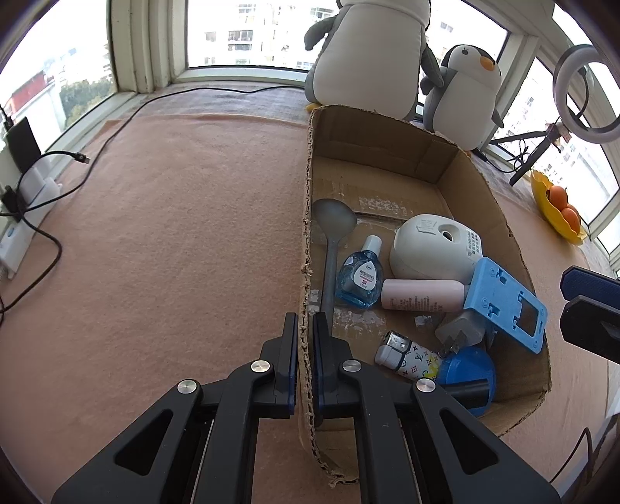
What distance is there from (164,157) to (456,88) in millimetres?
431

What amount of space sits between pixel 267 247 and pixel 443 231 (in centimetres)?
12.5

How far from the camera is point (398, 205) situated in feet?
0.69

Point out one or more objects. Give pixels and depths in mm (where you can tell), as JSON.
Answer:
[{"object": "pink tube", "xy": [422, 294], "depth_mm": 133}, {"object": "grey spoon", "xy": [333, 232], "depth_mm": 175}, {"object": "open cardboard box", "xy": [387, 135], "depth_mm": 211}, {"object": "ring light", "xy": [581, 92]}, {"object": "blue dropper bottle", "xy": [360, 275], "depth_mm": 147}, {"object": "patterned lighter", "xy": [410, 355], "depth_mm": 126}]

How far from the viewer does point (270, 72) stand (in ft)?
1.18

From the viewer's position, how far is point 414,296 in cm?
13.6

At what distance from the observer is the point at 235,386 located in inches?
2.64

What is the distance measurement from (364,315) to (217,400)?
10.8 cm

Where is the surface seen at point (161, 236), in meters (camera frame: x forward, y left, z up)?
(0.163, 0.113, 0.017)

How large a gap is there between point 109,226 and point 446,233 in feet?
0.90

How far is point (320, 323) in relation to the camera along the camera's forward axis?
10.3 centimetres

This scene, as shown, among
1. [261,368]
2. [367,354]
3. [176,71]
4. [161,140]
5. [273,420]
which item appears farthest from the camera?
[176,71]

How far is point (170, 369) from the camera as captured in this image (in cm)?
11.7

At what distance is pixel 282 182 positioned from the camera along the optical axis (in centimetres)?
21.1

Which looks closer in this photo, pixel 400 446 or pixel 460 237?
pixel 400 446

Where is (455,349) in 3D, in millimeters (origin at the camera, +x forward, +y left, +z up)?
(121, -94, -57)

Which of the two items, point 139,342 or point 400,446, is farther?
point 139,342

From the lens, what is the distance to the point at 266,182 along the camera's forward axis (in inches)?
8.19
